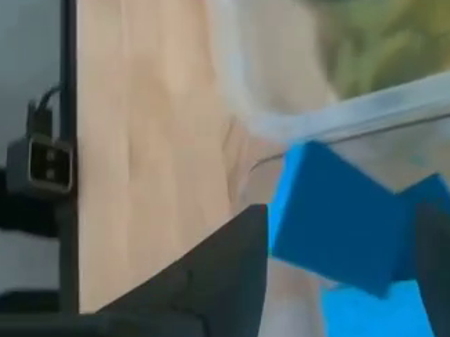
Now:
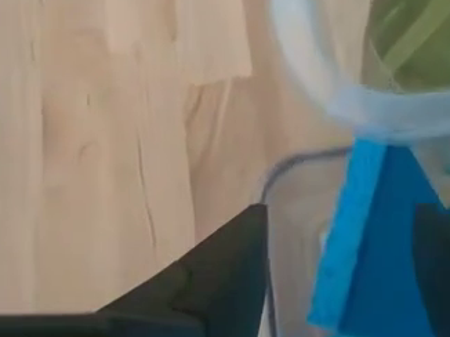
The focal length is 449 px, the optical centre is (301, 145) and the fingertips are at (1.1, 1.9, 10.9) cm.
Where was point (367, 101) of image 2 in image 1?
[283, 117]
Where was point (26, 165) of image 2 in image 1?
[120, 180]
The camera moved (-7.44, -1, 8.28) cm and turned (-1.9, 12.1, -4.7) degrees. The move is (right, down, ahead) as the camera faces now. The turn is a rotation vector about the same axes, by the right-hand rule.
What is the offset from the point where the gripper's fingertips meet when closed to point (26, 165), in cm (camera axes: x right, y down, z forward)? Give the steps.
In image 1: (120, 180)
Lens distortion: small
Without the rotation = (120, 180) rotated by (1.9, -12.1, 4.7) degrees = (-4, 147)
Disparity in x = -4 − 26 = -30 px
Pixels from centre = -4 − 301 = -305 px
Depth = (focal length × move right − pixels from centre × move ahead) / disparity = (449 × (-7.44) − (-305) × 8.28) / (-30) = (-3340.56 − (-2525.4)) / (-30) = -815.16 / (-30) = 27.2 cm
Right of the camera ≈ -16.8 cm
Down from the camera ≈ 1.2 cm
Offset = (right, down, depth) − fingertips = (-16.8, 1.2, 27.2) − (1.1, 1.9, 10.9) = (-17.9, -0.7, 16.3) cm
If I closed now, would that point be between the fingertips? no
